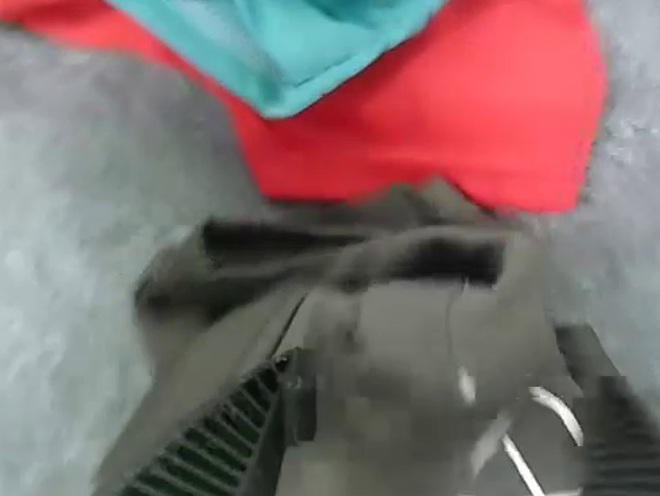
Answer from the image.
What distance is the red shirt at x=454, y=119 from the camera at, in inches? Looks like 7.3 in.
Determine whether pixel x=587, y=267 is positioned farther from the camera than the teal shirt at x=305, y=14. Yes.
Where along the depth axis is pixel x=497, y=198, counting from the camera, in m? Its depth is about 0.197 m.
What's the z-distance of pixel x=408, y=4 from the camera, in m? Maybe 0.160 m.
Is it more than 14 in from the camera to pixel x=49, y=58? No.
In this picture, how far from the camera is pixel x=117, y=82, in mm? 207 mm, roughly.
